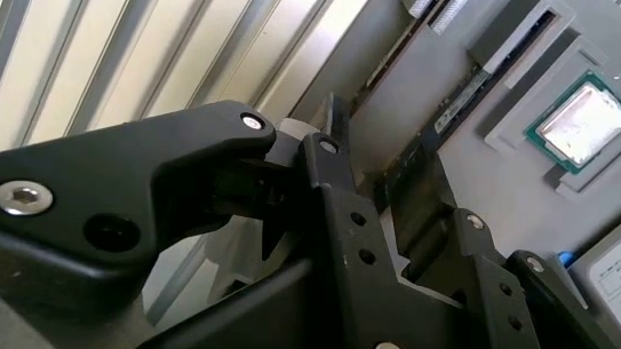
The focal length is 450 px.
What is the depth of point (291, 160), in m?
0.111
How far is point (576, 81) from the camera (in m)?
0.188
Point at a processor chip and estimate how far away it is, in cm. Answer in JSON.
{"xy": [588, 117], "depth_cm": 19.3}
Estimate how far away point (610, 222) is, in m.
0.238
